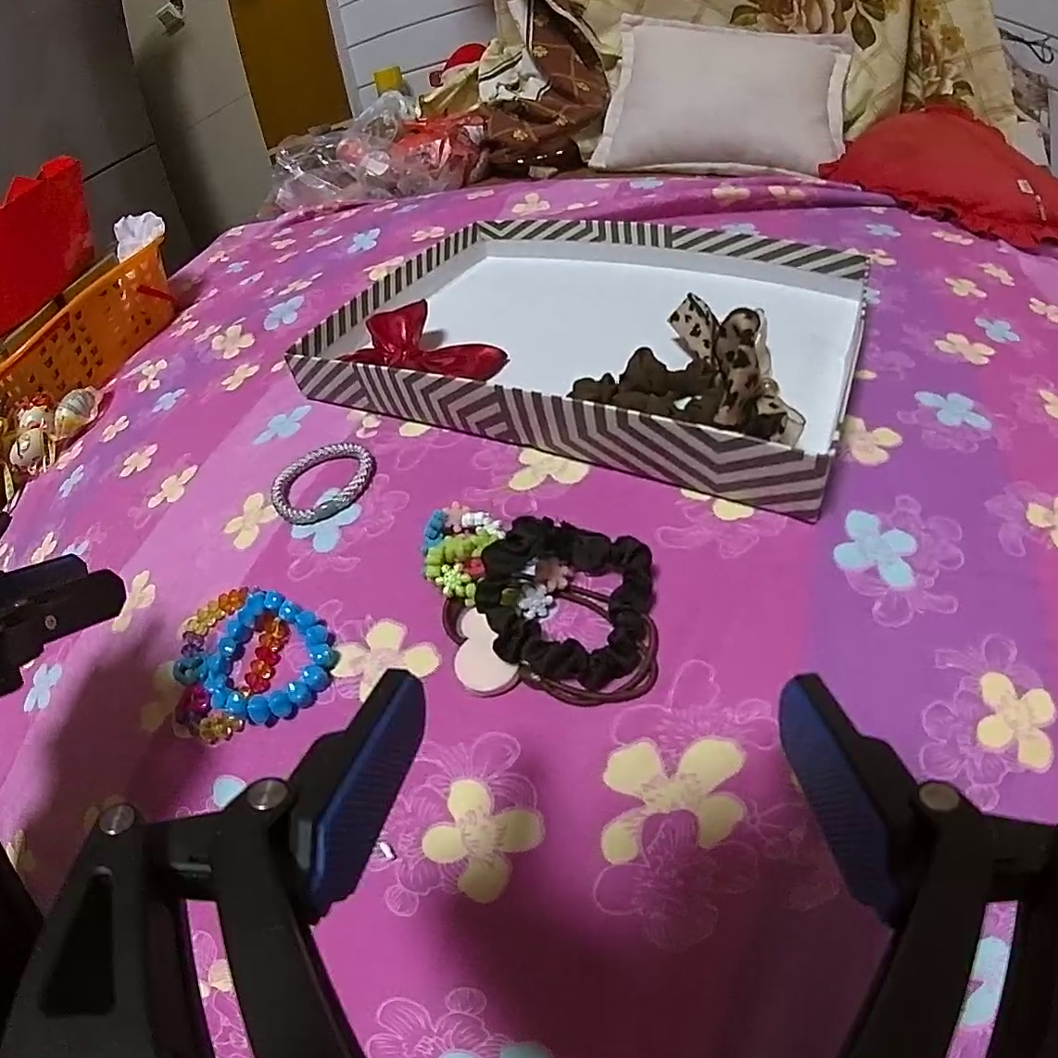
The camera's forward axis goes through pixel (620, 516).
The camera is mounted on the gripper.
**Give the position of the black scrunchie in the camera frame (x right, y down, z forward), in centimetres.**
-0.3, 0.9, 21.1

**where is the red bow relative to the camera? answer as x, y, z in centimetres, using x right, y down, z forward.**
-13.1, -13.0, 33.4

